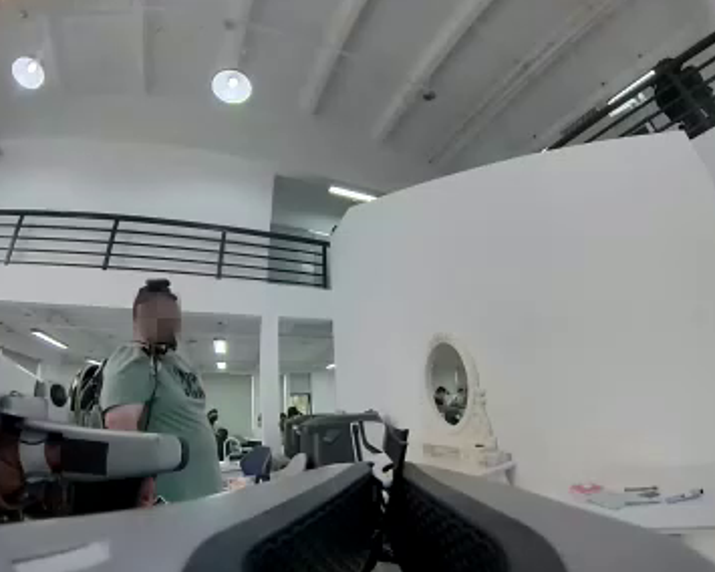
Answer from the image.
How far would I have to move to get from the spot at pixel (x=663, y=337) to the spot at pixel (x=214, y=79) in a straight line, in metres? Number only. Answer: 4.83
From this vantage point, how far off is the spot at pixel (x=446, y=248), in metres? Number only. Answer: 2.14
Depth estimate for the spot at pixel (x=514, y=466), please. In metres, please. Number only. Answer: 1.33
